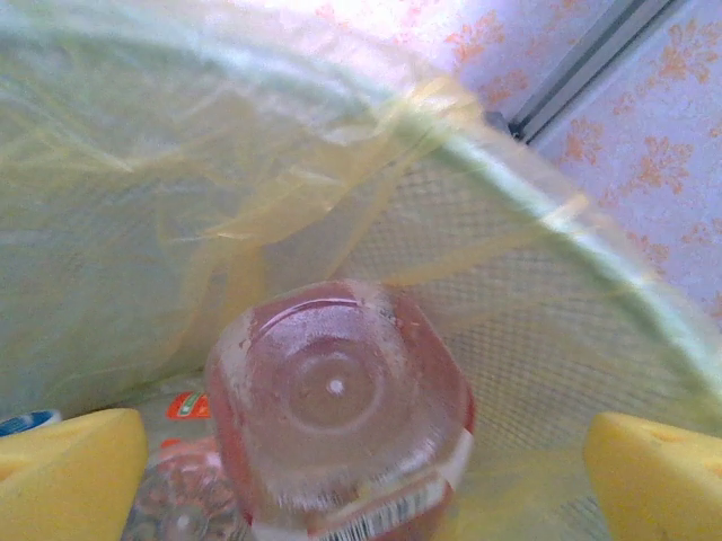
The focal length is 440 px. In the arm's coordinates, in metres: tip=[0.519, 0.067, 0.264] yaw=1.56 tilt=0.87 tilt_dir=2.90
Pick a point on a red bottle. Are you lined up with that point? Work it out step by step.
Red bottle: at (342, 400)
Where the gripper would land if it went straight down: (349, 434)
Offset right in the picture ~ -0.001 m
Offset up in the picture ~ 0.008 m
Picture right, in the arm's axes = (cos(yaw), sin(yaw)) = (cos(1.56), sin(1.56)) = (0.011, 1.000)
Picture up, in the arm's axes = (-sin(yaw), cos(yaw)) = (-1.000, 0.011)
Move = offset right * picture right + offset up * picture up = -0.001 * (0.011, 1.000) + 0.008 * (-1.000, 0.011) = (-0.008, -0.001) m
Target = tip + move = (0.519, 0.067) + (-0.008, -0.001) = (0.511, 0.066) m
Length of the move = sqrt((-0.008)**2 + (-0.001)**2) = 0.008 m
Lined up (within 0.02 m)? 0.008 < 0.02, so yes
